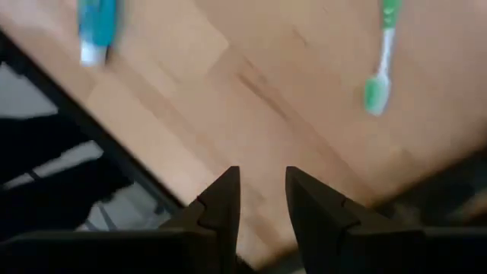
(1) how much to nudge the hand left or right for the toothbrush at 377,86
A) right 100 mm B) left 100 mm
Solution: A)
(2) If the end effector travels 81 mm straight along where it's pointed, does it stop short of the toothbrush at 377,86?
A) Yes B) No
Solution: A)
(3) vertical gripper-frame offset to the toothbrush at 377,86?
A) down 22 mm B) up 22 mm
Solution: B)
